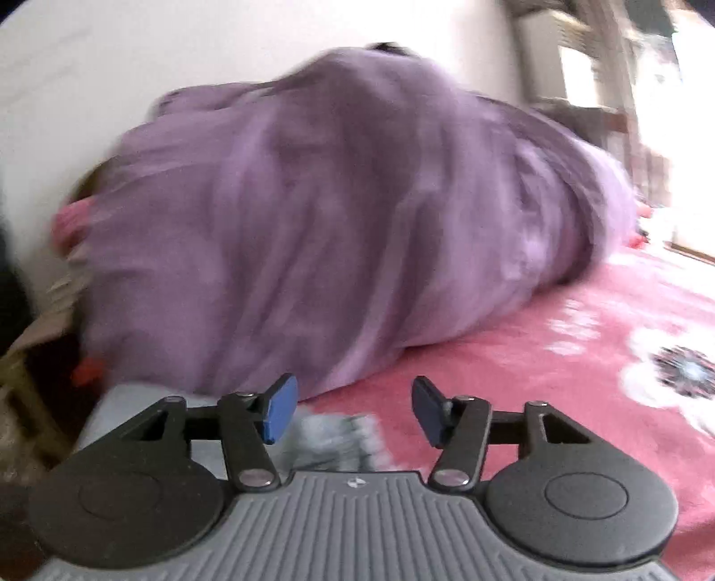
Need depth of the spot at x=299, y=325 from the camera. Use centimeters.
28.0 cm
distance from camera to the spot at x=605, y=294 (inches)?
17.8 in
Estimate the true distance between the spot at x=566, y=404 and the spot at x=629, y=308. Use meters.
0.282 m
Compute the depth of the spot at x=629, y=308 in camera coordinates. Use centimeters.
40.0 cm
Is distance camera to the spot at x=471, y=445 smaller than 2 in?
no
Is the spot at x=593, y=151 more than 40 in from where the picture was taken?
no
